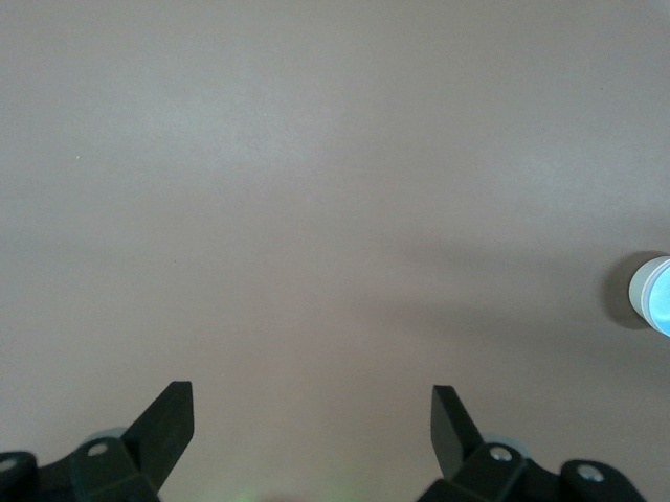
### Please report the distance between the lens and point (170, 89).
Around 57.6 centimeters.

### What distance is point (54, 160) from the camera at?
Around 59.8 centimeters.

### Depth to point (568, 458), please.
Around 63.6 centimeters.

### which is deeper point (288, 443) or point (439, 108)
Point (288, 443).

### Give me the range from the camera to point (477, 395).
Around 63.0 centimeters.

### What depth would a depth sensor at the camera report for point (183, 201)?
Around 60.1 centimeters.

